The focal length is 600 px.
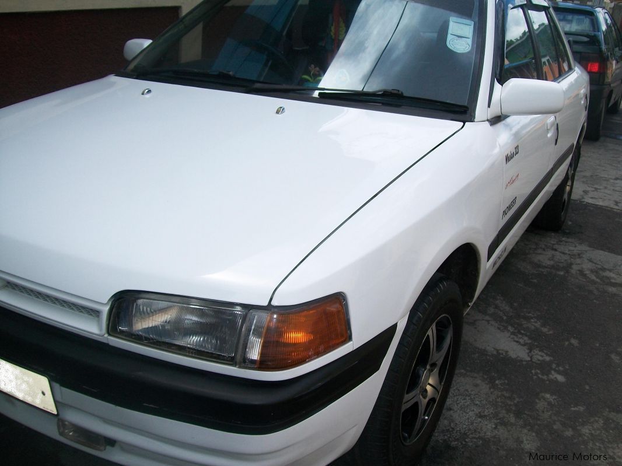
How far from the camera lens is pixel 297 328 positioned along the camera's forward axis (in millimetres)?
1419

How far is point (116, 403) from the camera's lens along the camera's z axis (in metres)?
1.46

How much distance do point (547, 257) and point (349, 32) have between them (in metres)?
2.42

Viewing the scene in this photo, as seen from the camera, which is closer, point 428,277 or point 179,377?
point 179,377

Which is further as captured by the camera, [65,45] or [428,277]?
[65,45]

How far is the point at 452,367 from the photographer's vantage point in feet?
7.57

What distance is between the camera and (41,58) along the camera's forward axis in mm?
4984

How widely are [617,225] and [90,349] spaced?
4.52 metres

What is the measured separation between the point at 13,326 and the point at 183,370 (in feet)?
1.66

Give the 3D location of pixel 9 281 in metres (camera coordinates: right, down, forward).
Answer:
(-0.80, 0.13, 1.58)

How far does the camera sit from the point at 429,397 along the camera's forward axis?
214 centimetres

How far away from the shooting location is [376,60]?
237 centimetres

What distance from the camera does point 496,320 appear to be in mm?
3250

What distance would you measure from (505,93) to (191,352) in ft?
5.11

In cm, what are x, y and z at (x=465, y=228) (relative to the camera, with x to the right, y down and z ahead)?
(52, -1, 201)

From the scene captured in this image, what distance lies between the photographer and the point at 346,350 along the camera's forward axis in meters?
1.50

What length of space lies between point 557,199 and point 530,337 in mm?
1515

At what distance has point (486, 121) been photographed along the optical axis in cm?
226

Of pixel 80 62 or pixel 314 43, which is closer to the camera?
pixel 314 43

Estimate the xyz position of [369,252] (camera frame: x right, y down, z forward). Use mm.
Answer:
(152, 52, 1552)

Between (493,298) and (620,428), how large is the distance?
3.84 ft

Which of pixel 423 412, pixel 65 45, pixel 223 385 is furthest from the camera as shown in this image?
pixel 65 45

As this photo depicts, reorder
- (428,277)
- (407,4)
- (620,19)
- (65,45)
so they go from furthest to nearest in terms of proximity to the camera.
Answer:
(620,19)
(65,45)
(407,4)
(428,277)
